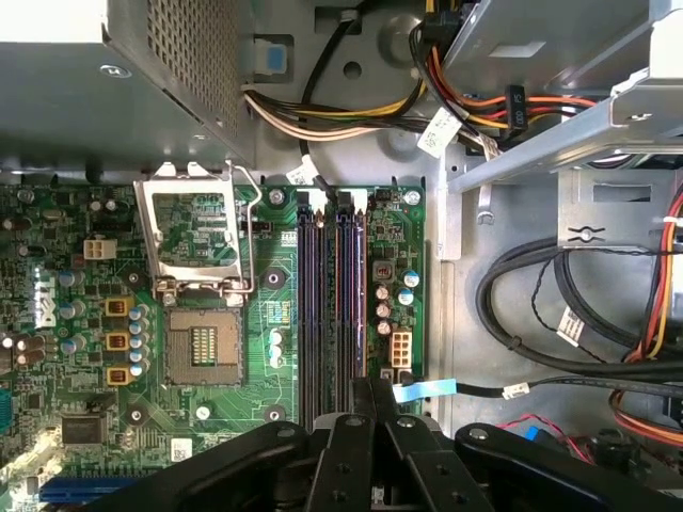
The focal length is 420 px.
the open processor socket width across: 4.0 centimetres
proximity winner the ram vs the metal drive cage: the metal drive cage
depth reading for the green motherboard: 22.4 centimetres
depth reading for the open processor socket: 22.7 centimetres
